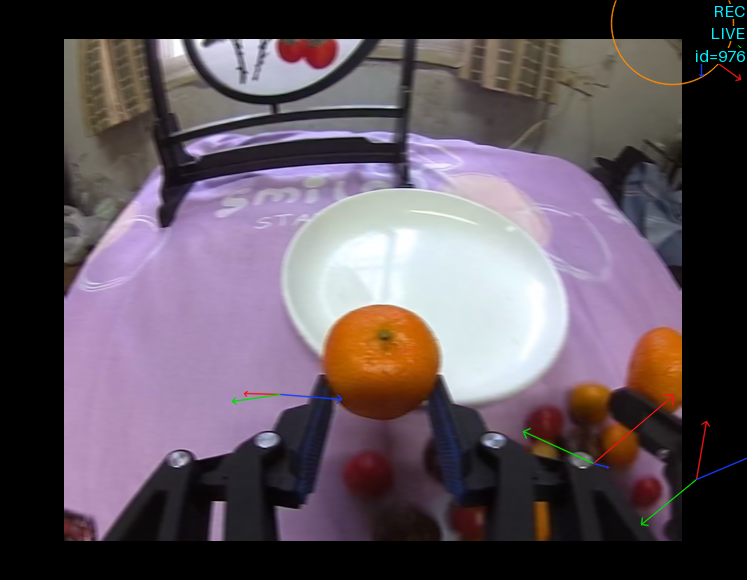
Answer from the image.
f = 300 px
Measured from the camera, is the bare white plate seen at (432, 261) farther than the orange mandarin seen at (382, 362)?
Yes.
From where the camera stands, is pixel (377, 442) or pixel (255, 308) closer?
pixel (377, 442)
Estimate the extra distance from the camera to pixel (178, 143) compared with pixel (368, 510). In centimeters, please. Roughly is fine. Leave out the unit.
18
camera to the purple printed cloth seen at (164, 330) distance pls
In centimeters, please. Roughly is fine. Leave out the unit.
23
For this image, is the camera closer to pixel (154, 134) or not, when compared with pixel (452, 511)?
No.
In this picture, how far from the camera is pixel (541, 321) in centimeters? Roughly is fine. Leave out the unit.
24
